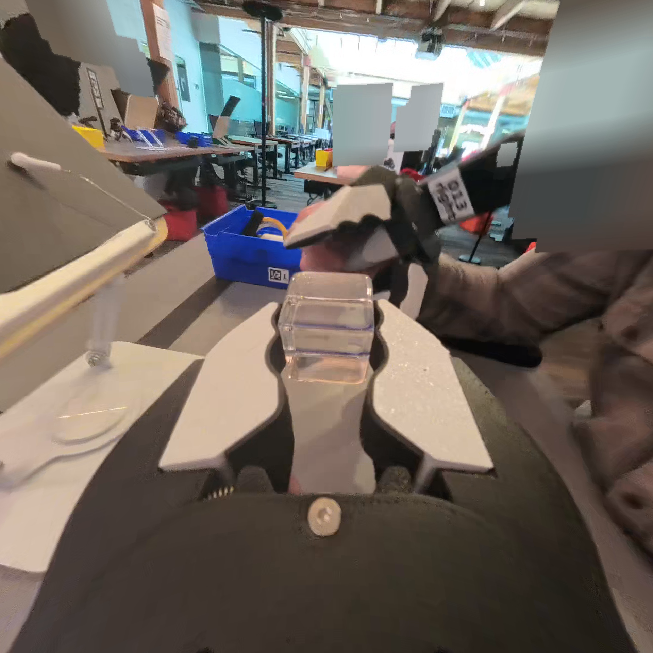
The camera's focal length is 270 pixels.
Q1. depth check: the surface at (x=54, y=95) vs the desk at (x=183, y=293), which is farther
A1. the surface at (x=54, y=95)

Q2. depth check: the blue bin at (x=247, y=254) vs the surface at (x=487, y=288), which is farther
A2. the blue bin at (x=247, y=254)

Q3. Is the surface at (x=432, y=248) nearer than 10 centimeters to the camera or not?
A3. no

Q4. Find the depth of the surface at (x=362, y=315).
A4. approximately 10.8 centimeters

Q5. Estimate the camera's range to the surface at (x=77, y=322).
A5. approximately 40.5 centimeters

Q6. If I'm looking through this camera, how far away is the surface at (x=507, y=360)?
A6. approximately 44.7 centimeters

